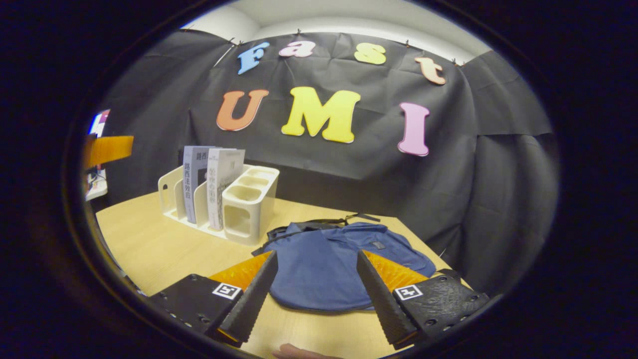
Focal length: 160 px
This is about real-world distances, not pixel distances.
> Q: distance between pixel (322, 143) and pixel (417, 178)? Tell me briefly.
About 50.2 centimetres, straight-line.
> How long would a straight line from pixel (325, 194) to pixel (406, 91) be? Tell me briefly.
~78.1 centimetres
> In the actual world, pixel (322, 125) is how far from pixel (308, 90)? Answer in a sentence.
I get 25.1 centimetres.
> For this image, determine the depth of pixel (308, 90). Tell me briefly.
Maybe 69.9 centimetres.
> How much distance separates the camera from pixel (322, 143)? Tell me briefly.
73.5 centimetres from the camera.
